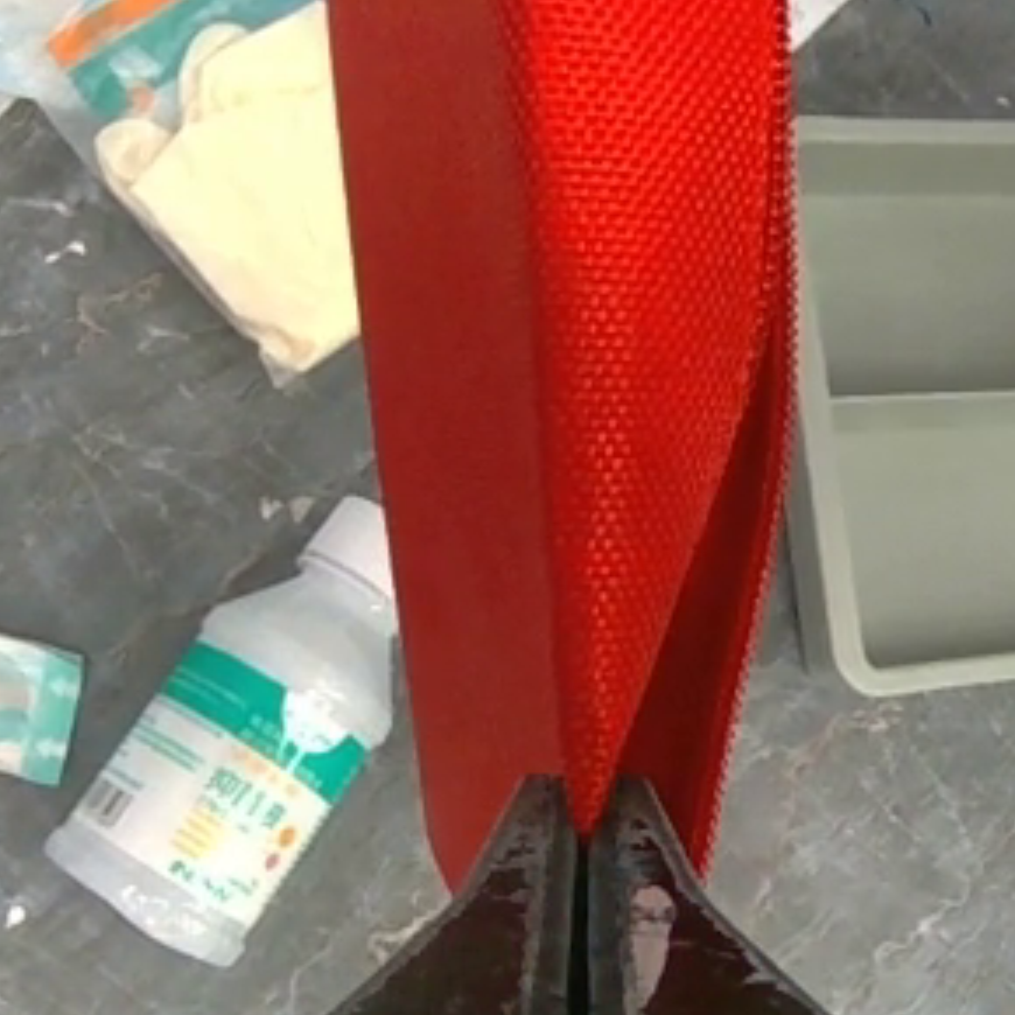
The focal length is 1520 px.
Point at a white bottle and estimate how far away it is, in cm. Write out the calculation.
Position in the image: (194, 824)
Endpoints: (181, 661), (349, 781)
Apparent span = sqrt((349 - 181)**2 + (781 - 661)**2) = 206 px
True span ~ 4.3 cm
Distance = focal length * true span / apparent span = 1520 * 4.3 / 206 = 31.7 cm
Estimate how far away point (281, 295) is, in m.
0.351
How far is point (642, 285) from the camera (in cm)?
12.3
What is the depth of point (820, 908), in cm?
38.5
